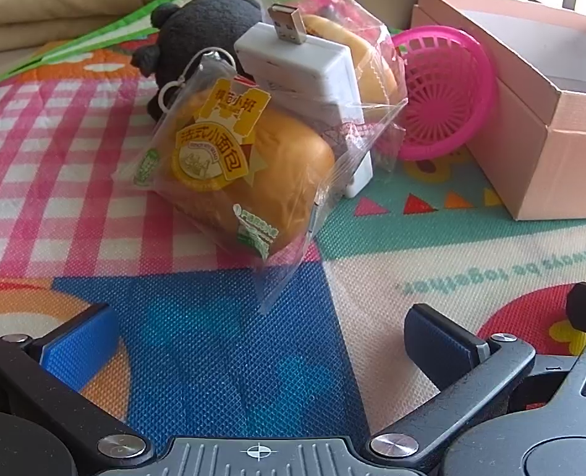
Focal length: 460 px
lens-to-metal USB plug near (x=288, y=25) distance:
159 mm
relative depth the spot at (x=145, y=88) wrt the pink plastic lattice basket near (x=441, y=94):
72 mm
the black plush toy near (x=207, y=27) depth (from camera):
219 mm
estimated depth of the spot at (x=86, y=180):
212 mm
